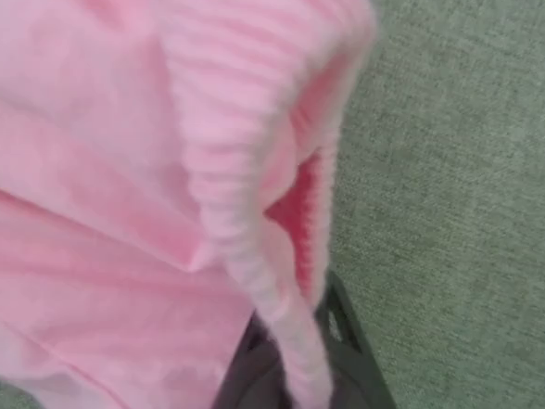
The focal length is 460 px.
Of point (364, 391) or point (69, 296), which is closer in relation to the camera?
point (364, 391)

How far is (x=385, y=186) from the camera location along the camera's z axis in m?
0.124

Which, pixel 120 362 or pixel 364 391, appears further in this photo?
pixel 120 362

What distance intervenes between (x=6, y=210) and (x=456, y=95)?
0.392 ft

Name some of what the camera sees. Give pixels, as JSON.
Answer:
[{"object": "bumpy stretchy band", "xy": [243, 75]}]

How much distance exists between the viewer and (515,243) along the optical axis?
0.121m

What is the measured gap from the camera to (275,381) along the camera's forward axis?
0.071 metres

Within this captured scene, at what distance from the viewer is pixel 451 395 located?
0.121 metres

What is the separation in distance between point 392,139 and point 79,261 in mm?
86

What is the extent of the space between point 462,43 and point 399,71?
20mm

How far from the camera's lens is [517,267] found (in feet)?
0.395

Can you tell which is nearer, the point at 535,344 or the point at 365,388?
the point at 365,388

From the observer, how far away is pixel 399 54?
125 millimetres

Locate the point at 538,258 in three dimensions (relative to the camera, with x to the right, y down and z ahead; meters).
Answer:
(0.073, 0.015, 0.120)

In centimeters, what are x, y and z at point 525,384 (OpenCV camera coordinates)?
(7.0, 5.0, 12.0)

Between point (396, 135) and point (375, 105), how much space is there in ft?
0.033

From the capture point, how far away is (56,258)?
0.373 ft

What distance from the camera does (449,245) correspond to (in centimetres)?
12.2
